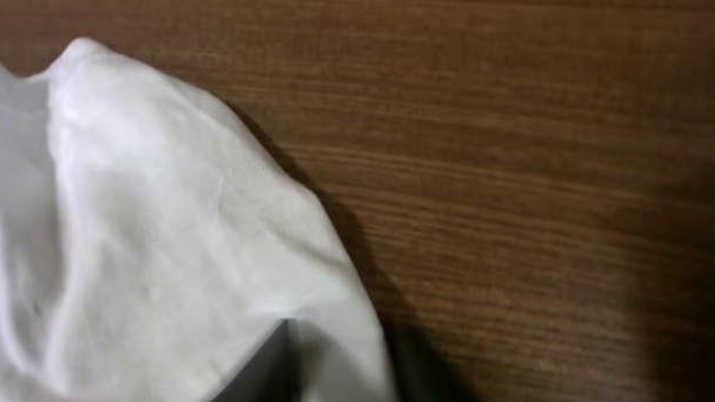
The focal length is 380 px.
### Find the distance between the point at (58, 150) and the camera.
approx. 0.128 m

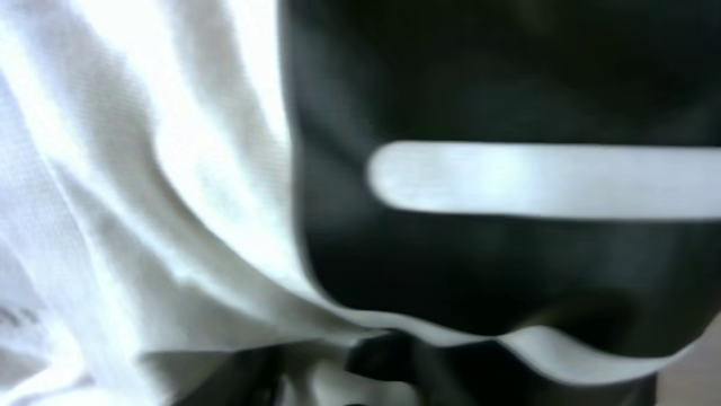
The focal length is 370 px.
### Find the distance between the point at (316, 345) and the camera.
approx. 0.099 m

